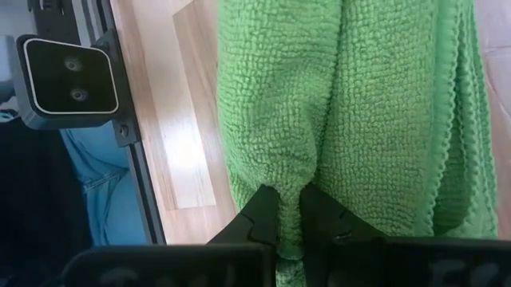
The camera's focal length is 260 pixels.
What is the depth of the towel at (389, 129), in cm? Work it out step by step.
True span: about 9.3 cm
Opposite edges: (222, 147), (488, 120)
Span in the image = sqrt((488 - 222)^2 + (147 - 120)^2) = 267 px
Depth = focal length * true span / span in the image = 260 * 9.3 / 267 = 9.1 cm
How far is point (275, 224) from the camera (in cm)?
7.1
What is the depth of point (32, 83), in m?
0.14
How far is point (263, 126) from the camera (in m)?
0.10
